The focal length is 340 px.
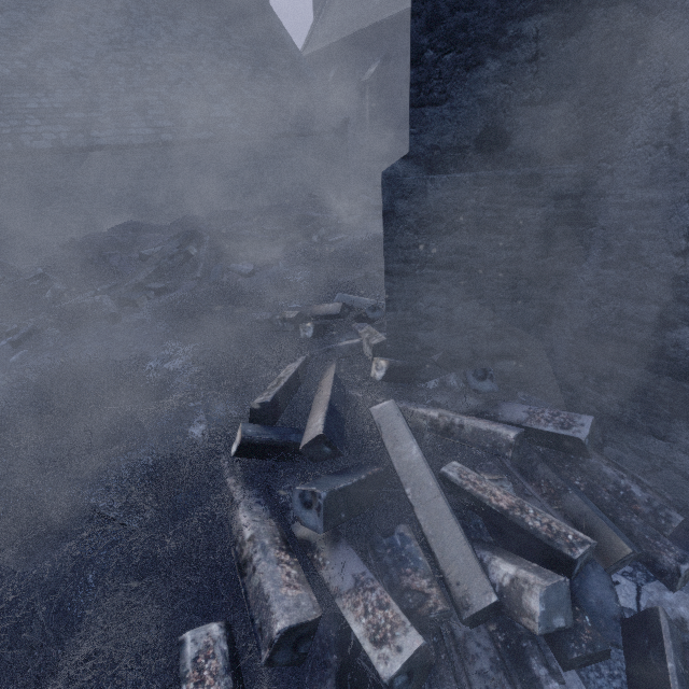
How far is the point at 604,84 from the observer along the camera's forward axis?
2.07 meters

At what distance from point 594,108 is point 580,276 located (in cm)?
105

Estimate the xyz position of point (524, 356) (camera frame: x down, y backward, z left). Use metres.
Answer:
(0.11, -3.07, -1.61)

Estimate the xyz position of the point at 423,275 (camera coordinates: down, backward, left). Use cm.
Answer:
(-60, -299, -69)

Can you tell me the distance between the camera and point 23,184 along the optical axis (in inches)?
434

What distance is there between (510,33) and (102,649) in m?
4.16

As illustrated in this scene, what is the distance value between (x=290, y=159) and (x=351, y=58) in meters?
9.56

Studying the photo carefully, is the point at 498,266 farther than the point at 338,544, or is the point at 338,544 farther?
the point at 498,266

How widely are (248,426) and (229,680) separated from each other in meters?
1.46

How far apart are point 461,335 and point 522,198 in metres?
1.20

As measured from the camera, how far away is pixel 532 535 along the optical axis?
2.05 m

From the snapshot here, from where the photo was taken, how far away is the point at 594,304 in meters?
2.49

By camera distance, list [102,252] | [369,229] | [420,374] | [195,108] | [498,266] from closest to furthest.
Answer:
[498,266]
[420,374]
[102,252]
[369,229]
[195,108]

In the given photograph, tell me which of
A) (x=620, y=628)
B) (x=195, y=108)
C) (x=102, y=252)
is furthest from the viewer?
(x=195, y=108)

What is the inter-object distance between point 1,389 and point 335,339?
4.25 meters

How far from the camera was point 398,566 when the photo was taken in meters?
1.98

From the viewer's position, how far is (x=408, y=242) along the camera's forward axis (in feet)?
9.50

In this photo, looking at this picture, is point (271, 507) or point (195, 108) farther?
point (195, 108)

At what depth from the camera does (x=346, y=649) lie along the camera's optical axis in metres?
1.71

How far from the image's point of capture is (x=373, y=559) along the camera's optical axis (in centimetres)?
205

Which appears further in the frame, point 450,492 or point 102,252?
point 102,252

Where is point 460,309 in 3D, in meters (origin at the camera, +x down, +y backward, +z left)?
(-0.31, -3.03, -1.02)

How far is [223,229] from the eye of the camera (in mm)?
8812
